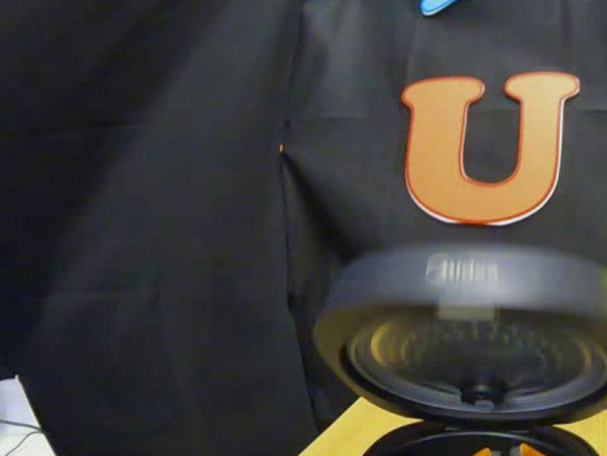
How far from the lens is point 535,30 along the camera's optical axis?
1.845 ft

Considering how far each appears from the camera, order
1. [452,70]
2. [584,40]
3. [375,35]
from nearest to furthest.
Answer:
[584,40] → [452,70] → [375,35]

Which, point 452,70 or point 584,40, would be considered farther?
point 452,70

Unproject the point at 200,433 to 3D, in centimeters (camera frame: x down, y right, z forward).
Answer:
(45.9, -27.1, 80.7)

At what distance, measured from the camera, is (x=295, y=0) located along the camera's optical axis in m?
0.867

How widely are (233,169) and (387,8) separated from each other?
0.468 m

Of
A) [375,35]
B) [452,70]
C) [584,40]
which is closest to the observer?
[584,40]

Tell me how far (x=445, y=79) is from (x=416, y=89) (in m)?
0.057

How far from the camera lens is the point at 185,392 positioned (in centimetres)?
80.2

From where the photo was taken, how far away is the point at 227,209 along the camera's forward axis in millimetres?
838

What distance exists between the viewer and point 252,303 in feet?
2.800

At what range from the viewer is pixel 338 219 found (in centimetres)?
79.0

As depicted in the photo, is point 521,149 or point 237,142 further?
point 237,142

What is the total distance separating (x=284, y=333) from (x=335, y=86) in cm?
56.5

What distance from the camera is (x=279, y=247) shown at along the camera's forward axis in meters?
0.875

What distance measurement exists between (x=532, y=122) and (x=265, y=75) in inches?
21.77

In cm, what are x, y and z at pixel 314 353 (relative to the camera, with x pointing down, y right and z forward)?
(29.1, 1.0, 86.8)

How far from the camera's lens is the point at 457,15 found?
668 millimetres

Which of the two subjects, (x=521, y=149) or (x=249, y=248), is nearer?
(x=521, y=149)

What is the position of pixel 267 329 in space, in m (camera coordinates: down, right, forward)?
(0.226, -0.085, 0.862)

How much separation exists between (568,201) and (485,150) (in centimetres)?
16.4

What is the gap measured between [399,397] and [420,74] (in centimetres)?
65.8

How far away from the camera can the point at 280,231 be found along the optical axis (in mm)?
876
